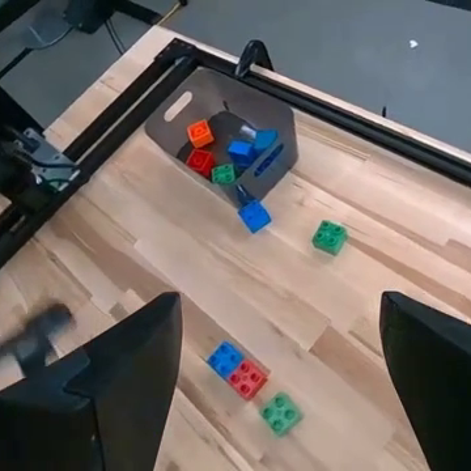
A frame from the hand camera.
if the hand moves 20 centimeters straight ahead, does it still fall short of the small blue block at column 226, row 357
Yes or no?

Yes

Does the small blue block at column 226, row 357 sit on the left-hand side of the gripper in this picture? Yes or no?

Yes

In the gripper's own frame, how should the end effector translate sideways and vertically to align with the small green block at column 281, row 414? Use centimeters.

Right 2.8 centimeters; down 27.3 centimeters

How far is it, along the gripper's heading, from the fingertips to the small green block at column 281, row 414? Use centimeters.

Roughly 25.4 centimeters

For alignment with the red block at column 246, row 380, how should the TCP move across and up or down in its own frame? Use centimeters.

Left 0.9 centimeters; down 26.1 centimeters

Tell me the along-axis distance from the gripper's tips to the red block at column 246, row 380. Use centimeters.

Roughly 29.2 centimeters

